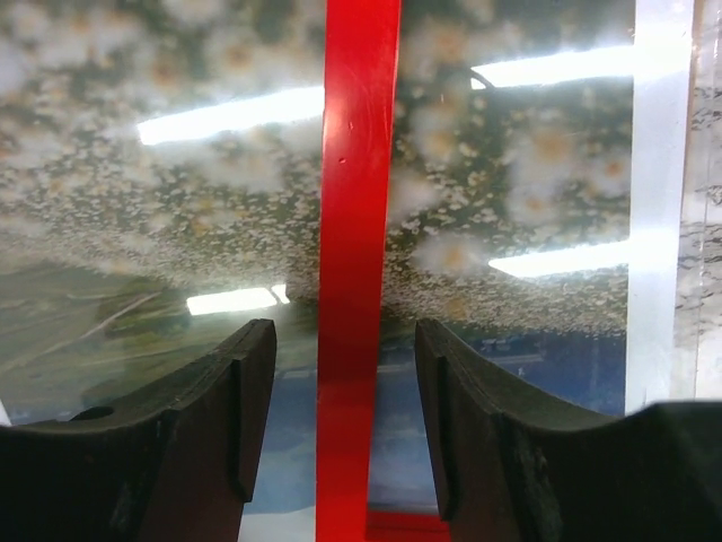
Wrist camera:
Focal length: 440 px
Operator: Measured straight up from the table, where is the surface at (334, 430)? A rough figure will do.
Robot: 20 mm
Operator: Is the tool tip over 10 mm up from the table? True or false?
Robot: true
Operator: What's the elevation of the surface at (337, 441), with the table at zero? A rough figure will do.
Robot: 20 mm
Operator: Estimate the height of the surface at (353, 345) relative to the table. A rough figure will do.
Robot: 19 mm
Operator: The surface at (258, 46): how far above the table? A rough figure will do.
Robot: 0 mm
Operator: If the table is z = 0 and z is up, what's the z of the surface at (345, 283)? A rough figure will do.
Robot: 19 mm
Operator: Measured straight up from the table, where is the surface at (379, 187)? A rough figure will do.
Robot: 19 mm
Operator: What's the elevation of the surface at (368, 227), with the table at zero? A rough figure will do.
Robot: 19 mm
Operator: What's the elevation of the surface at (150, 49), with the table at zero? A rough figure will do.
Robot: 0 mm
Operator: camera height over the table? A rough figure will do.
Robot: 158 mm
